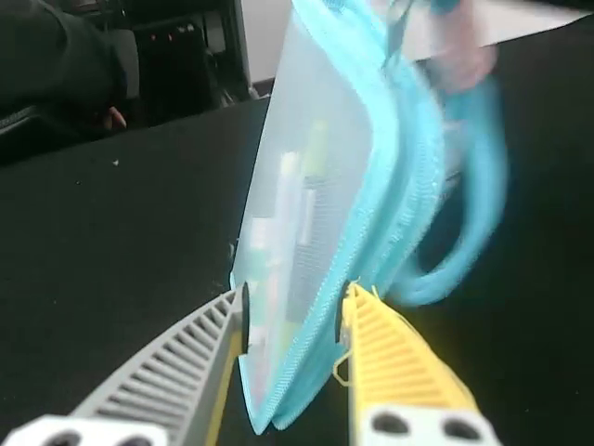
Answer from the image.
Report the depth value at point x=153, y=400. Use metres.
About 0.083 metres from the camera.

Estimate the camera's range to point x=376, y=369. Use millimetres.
Close to 95 millimetres.

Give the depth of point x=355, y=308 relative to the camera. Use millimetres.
Its depth is about 118 millimetres.

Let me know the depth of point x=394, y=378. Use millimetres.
I'd estimate 91 millimetres.

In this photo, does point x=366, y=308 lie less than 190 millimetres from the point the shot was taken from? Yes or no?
yes

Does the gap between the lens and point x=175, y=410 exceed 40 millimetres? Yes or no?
yes

